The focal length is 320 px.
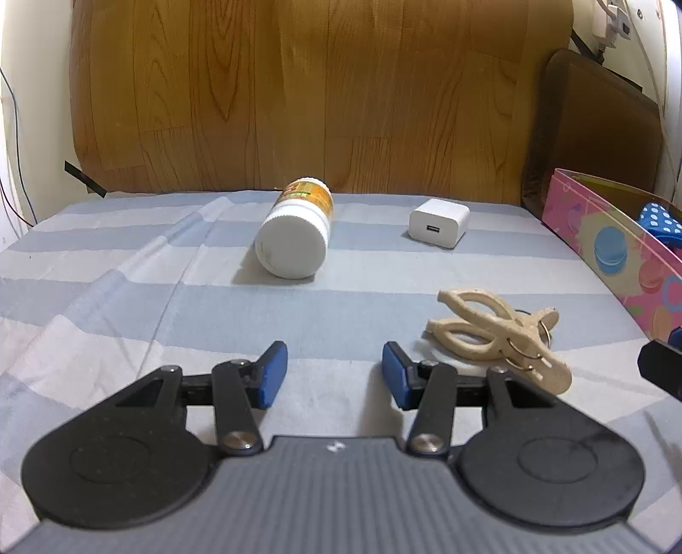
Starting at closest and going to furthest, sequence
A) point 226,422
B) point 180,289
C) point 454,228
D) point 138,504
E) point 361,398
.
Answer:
point 138,504 < point 226,422 < point 361,398 < point 180,289 < point 454,228

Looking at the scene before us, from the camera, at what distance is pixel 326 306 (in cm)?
20.2

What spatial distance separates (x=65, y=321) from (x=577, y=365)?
340mm

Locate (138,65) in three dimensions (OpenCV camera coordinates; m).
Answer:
(-0.263, -0.281, 0.300)

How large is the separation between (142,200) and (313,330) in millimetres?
371

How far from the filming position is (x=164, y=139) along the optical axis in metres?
0.368

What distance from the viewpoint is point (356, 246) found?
272 mm

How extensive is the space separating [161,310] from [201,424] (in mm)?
102

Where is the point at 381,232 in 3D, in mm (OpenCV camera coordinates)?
(46, -38, 298)

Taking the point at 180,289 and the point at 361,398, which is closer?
the point at 361,398

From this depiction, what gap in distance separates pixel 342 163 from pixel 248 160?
4.97 inches

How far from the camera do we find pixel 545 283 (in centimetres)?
22.3

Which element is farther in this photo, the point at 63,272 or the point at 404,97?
the point at 404,97

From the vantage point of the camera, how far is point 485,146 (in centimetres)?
38.5

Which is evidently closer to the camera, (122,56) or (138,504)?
(138,504)

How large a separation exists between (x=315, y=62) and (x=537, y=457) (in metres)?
0.401

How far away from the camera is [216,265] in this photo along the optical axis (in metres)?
0.243

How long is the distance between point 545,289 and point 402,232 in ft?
0.473

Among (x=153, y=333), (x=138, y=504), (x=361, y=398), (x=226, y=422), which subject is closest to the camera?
(x=138, y=504)

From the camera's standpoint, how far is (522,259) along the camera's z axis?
257 millimetres

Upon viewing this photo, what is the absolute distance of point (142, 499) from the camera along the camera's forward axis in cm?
3.8

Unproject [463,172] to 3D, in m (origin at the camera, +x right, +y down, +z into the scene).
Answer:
(0.184, -0.142, 0.406)

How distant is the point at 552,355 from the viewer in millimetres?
133
